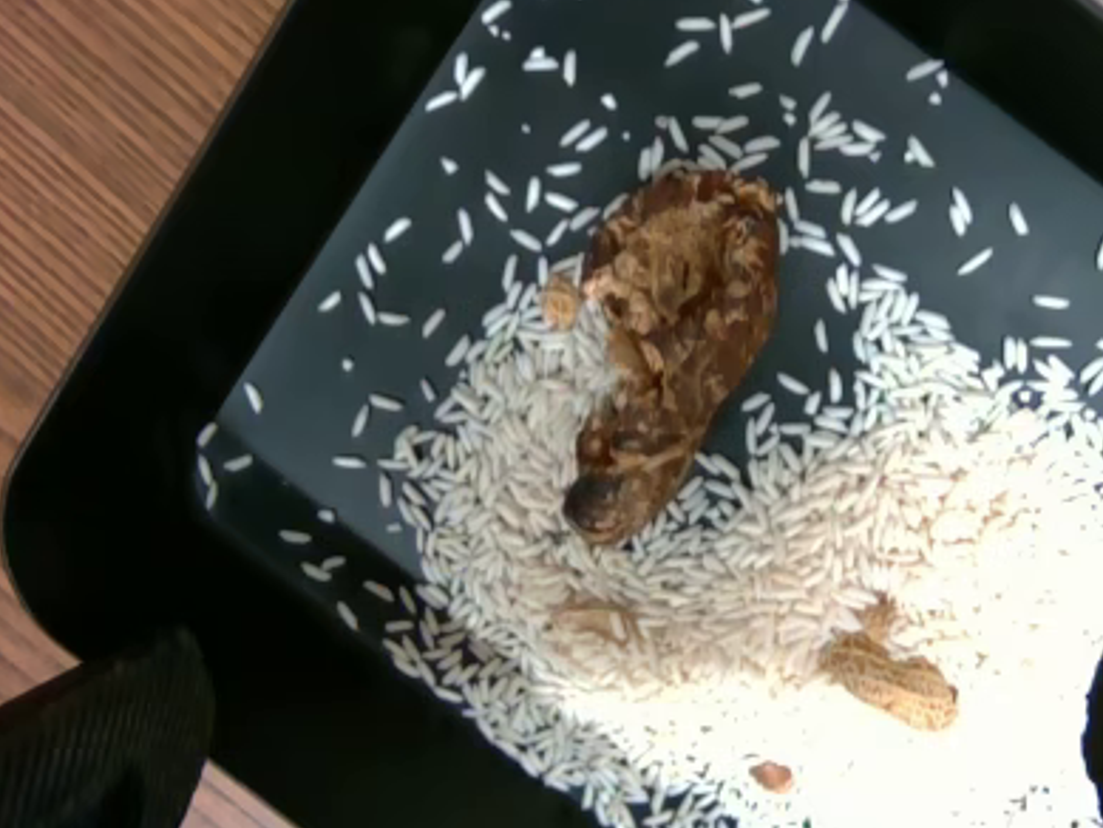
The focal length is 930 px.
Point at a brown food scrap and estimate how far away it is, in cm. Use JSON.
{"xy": [684, 250], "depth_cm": 15.6}
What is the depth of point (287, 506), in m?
0.20
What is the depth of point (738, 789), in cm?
19.2
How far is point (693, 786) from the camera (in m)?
0.19
